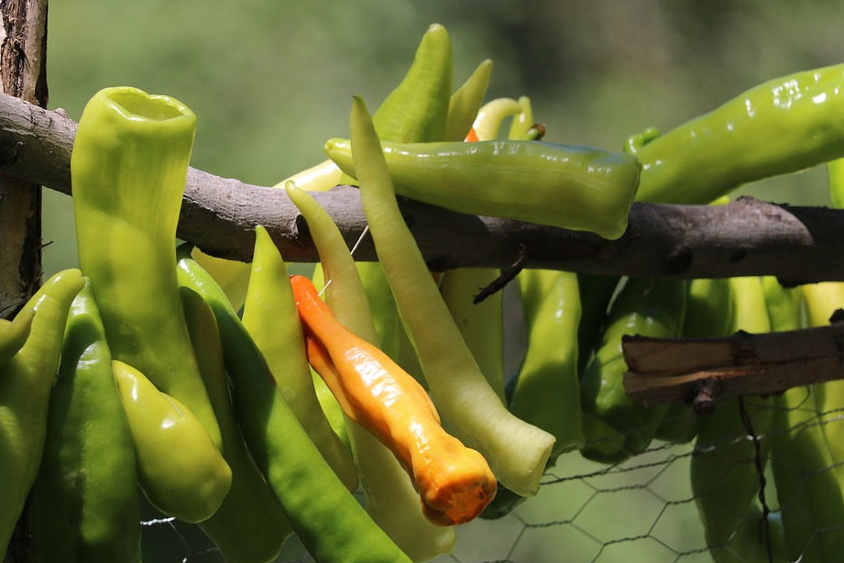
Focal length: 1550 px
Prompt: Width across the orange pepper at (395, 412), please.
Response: about 0.026 meters

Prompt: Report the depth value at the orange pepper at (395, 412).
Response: about 0.582 meters

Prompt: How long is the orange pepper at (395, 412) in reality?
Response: about 0.114 meters

